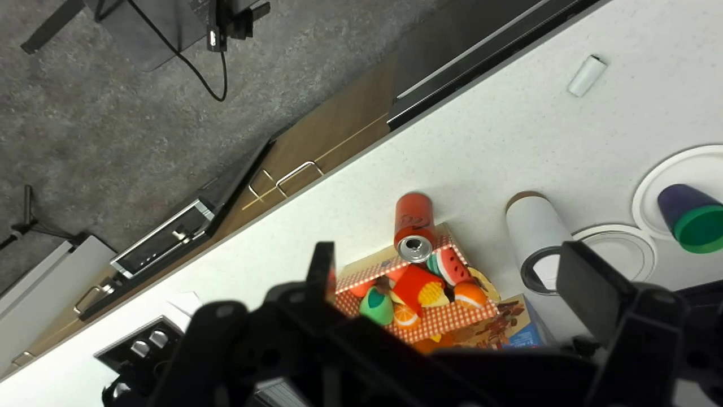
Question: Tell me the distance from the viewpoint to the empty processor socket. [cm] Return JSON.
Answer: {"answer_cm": null}

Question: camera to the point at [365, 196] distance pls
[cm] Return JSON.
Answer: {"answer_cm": 75.5}

